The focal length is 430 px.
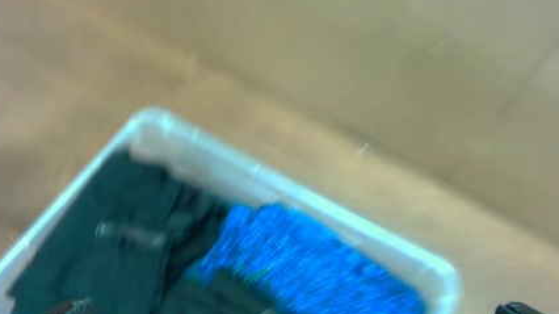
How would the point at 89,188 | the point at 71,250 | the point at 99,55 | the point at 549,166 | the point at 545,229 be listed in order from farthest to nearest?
the point at 99,55 → the point at 545,229 → the point at 549,166 → the point at 89,188 → the point at 71,250

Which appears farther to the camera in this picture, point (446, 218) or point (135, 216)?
point (446, 218)

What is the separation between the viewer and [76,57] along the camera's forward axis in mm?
723

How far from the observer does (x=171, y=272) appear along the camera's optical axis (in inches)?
16.67

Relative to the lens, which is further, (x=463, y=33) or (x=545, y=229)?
(x=545, y=229)

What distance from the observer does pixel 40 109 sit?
0.666 m

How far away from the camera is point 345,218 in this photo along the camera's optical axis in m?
0.442

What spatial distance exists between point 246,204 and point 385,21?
0.267 meters

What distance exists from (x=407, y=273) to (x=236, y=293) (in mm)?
178

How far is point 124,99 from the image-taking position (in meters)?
0.681

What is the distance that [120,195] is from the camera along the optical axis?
440 mm

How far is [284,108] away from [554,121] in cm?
37.3

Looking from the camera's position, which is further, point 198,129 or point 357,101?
point 198,129

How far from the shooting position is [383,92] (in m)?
0.553

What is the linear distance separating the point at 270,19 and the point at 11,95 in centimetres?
43.1

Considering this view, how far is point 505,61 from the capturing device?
42.7 cm

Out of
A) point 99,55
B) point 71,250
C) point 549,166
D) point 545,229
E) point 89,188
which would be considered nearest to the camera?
point 71,250

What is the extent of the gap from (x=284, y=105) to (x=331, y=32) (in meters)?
0.179

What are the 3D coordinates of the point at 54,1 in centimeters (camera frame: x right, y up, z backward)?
(-41.0, 28.2, -79.2)

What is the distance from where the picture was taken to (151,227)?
16.87 inches

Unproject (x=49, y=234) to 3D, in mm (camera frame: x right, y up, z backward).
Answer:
(-229, -77, -428)

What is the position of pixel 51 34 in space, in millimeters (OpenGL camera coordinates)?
(-392, 210, -748)

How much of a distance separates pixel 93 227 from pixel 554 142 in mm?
500
